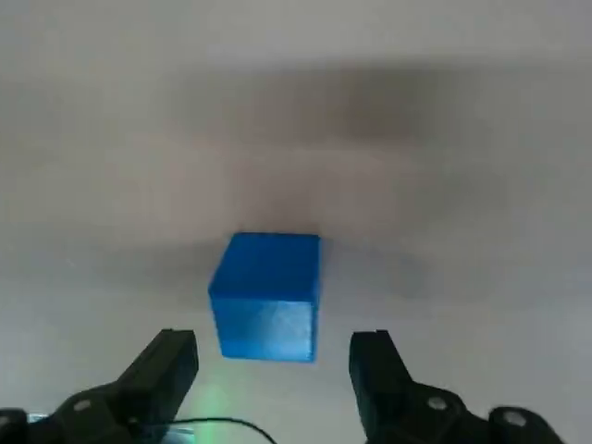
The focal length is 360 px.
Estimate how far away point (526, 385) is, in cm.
25.3
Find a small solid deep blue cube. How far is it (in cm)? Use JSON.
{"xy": [264, 287], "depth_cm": 16.1}
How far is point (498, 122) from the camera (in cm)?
16.0
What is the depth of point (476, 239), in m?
0.193
